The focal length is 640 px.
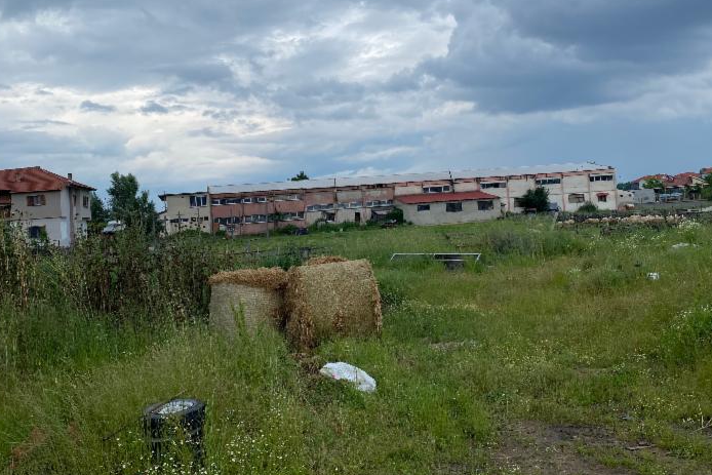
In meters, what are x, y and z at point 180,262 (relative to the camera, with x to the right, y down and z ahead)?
(-2.38, 0.33, 8.52)

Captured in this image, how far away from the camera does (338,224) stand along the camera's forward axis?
52.3 m

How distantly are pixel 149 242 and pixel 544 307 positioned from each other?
5835mm

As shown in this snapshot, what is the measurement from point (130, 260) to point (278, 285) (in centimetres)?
192

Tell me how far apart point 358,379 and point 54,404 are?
2.66 m

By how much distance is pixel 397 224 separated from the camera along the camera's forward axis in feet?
165

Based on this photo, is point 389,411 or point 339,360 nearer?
point 389,411

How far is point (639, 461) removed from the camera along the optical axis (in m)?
4.84

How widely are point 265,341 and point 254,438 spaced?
225cm

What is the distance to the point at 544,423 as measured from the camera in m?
5.67

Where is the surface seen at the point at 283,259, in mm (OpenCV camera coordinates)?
(-1356, 404, 11903)

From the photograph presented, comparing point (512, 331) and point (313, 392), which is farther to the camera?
point (512, 331)

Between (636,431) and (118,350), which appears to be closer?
(636,431)

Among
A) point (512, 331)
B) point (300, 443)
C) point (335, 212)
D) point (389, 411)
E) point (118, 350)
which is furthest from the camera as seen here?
point (335, 212)

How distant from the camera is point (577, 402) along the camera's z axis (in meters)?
6.04

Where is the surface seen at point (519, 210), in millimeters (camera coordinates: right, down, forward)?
(14129, -2308, 56469)

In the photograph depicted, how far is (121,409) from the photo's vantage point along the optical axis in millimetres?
4525

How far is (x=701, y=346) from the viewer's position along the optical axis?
6.87 m

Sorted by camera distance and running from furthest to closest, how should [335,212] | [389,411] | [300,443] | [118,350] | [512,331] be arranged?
[335,212] → [512,331] → [118,350] → [389,411] → [300,443]

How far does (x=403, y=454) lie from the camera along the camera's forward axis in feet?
15.9

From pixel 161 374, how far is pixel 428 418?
2216 millimetres

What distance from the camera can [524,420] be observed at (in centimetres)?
572

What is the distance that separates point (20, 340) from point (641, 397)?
20.1 feet
